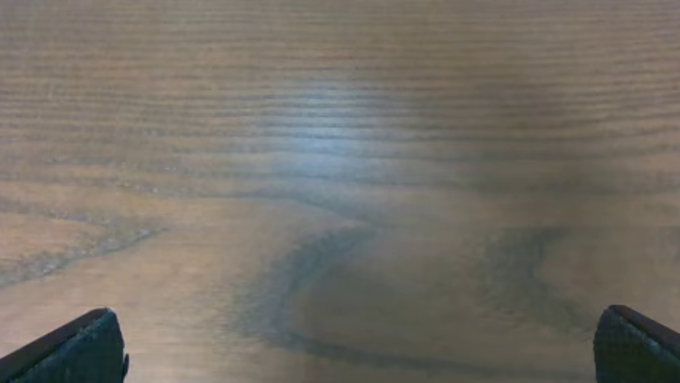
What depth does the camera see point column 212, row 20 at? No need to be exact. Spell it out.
two hundred thirty-one millimetres
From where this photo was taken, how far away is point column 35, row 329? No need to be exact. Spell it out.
one hundred seventy-four millimetres
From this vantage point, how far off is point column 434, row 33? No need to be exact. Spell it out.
two hundred thirty-one millimetres
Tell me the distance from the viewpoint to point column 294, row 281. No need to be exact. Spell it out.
one hundred eighty-three millimetres
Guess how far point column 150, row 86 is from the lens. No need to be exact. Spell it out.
two hundred fifteen millimetres
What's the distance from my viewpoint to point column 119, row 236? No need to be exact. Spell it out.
one hundred eighty-eight millimetres
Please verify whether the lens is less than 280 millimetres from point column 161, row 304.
yes
